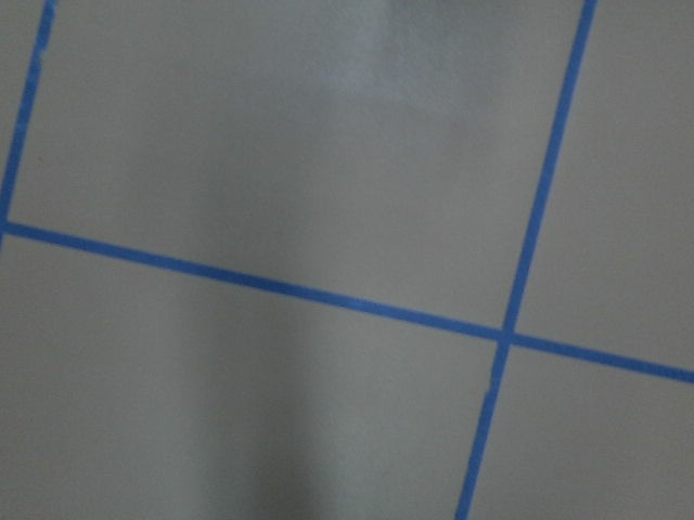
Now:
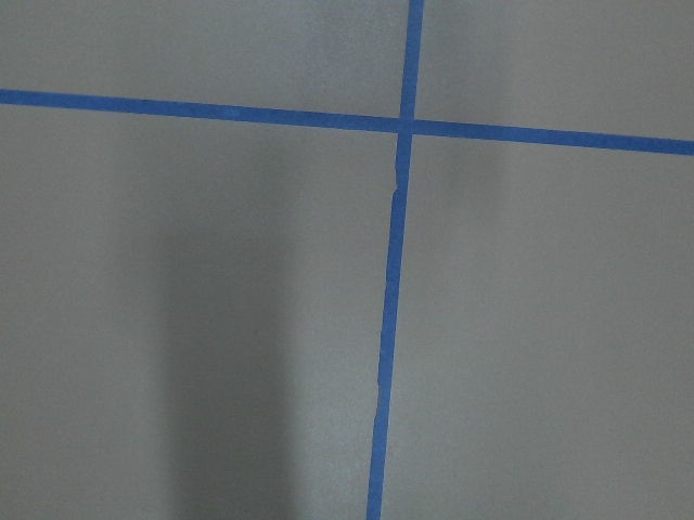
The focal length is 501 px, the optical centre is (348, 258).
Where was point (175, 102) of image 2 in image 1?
[306, 286]
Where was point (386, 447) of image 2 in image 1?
out of view
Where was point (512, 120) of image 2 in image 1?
[596, 344]
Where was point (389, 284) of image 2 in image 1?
[469, 469]
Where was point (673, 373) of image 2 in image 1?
out of view
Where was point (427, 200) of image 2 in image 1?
[513, 402]
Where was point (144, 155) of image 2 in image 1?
[272, 328]
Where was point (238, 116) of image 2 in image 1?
[360, 306]
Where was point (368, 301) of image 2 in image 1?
[448, 482]
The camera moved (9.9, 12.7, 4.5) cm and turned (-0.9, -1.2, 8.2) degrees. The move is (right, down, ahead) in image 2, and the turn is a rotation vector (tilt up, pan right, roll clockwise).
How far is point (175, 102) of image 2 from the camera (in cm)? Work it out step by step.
Same point in image 1: (306, 286)
Lens distortion: small
Without the rotation = (306, 286) rotated by (0.9, 1.2, -8.2) degrees = (320, 283)
Disparity in y = 283 − 102 = 181 px
Pixels from centre = 283 − 258 = 25 px
Depth = (focal length × move down − pixels from centre × move ahead) / disparity = (501 × 12.7 − 25 × 4.5) / 181 = (6362.7 − 112.5) / 181 = 6250.2 / 181 = 34.5 cm
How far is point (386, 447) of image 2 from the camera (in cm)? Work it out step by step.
Same point in image 1: out of view, so can't triangulate
Estimated depth ≈ 36.1 cm
